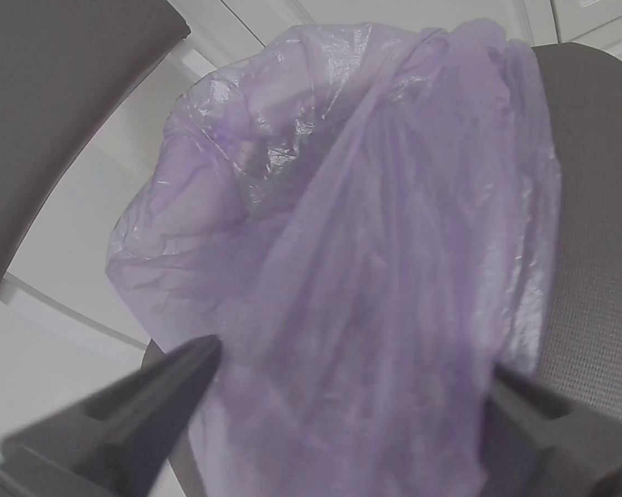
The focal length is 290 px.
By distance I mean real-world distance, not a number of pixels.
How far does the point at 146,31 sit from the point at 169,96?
156 mm

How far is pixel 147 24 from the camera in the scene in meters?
0.227

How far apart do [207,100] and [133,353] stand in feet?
0.971

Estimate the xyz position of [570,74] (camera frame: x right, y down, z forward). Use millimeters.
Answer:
(154, -95, 108)

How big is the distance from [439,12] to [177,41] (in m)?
0.342

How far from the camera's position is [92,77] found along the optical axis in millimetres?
211

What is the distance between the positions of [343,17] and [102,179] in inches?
22.24

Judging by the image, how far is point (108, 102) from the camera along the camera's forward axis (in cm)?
23.4

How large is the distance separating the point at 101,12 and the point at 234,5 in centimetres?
16.5

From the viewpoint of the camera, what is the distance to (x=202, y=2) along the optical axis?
0.271 m

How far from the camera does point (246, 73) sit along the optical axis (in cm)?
16.1

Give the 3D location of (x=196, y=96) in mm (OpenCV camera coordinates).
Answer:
(-76, -96, 160)

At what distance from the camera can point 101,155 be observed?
488mm

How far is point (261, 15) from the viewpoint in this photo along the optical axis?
291mm

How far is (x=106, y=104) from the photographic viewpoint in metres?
0.233

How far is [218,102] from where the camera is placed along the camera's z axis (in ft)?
0.526

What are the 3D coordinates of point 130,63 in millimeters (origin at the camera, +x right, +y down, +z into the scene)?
(-195, -186, 231)
